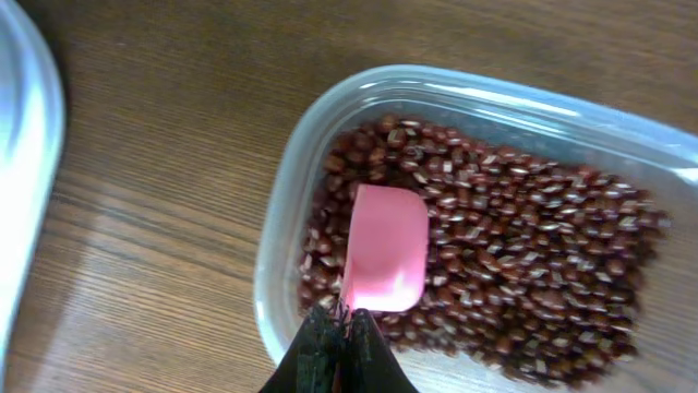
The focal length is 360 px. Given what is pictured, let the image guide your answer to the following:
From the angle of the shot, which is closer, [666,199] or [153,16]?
[666,199]

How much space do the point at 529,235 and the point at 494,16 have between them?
0.118 m

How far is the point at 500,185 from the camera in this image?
140 mm

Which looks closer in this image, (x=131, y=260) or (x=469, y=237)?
(x=469, y=237)

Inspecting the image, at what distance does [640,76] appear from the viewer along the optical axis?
0.184 meters

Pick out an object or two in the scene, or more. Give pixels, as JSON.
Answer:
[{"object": "pink scoop", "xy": [387, 262]}, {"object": "clear tub", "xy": [275, 246]}]

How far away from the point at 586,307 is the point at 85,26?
0.279m

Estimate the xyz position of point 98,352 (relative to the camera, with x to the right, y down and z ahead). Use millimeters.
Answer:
(-135, 85, 192)

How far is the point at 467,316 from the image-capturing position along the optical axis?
5.75 inches

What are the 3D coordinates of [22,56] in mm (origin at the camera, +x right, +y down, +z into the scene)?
(-152, -66, 165)

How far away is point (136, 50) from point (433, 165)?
170mm

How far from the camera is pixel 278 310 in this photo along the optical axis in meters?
0.115

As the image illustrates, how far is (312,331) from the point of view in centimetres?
7.8

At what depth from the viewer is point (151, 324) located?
19.1 centimetres

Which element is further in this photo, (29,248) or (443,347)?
(29,248)

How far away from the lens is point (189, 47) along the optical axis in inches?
7.45

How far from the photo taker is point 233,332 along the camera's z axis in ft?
0.623

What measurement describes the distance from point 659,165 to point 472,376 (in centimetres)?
12.9
